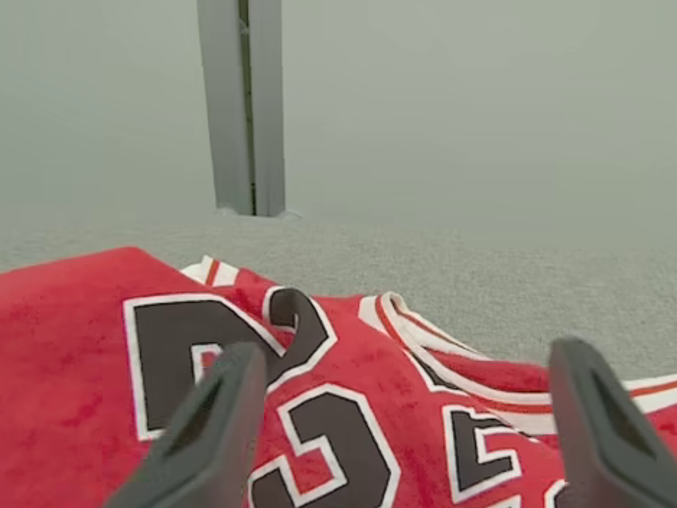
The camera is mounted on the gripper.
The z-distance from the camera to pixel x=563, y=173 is 72.6 centimetres.
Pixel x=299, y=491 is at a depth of 20.2 centimetres.
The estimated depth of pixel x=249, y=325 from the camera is 23.0 centimetres.
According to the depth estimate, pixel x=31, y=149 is 77.9 centimetres from the camera.
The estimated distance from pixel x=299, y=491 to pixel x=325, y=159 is 57.3 centimetres.
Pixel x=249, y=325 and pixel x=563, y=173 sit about 57.0 centimetres from each other.
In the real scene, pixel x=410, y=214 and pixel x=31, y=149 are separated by 40.9 centimetres, point to point.
